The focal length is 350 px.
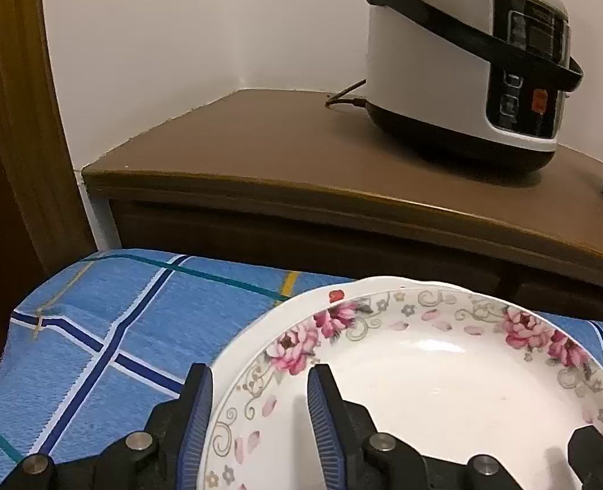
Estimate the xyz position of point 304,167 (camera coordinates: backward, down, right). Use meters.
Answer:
(-0.268, -0.060, 0.003)

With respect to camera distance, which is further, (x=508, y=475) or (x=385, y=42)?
(x=385, y=42)

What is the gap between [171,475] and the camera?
2.45 inches

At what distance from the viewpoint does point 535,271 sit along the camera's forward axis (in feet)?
0.751

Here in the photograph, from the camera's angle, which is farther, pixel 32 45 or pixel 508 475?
pixel 32 45

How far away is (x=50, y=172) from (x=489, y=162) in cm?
36.6

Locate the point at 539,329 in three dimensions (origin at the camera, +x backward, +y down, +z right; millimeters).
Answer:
(-142, 37, 119)

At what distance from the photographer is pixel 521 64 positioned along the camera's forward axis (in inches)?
8.25

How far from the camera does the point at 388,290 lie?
164mm

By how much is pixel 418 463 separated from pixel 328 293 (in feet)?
0.327

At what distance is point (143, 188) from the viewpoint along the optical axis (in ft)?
0.890

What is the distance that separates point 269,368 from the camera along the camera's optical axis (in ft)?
0.420

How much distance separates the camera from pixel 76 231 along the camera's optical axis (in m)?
0.269

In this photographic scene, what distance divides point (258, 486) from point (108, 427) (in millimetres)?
80

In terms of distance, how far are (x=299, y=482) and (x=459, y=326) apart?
108 millimetres

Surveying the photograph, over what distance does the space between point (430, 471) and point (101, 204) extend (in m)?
0.325

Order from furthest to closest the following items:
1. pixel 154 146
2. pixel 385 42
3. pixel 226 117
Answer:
1. pixel 226 117
2. pixel 154 146
3. pixel 385 42

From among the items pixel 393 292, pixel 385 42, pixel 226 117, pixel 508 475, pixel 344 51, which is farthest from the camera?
pixel 344 51

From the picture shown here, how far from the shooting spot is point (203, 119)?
39.9 centimetres

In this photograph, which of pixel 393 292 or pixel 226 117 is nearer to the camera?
pixel 393 292

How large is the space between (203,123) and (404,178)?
0.803 ft

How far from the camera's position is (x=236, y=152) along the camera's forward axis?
293 millimetres

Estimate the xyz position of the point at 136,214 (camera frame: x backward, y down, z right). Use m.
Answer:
(-0.293, -0.030, -0.147)
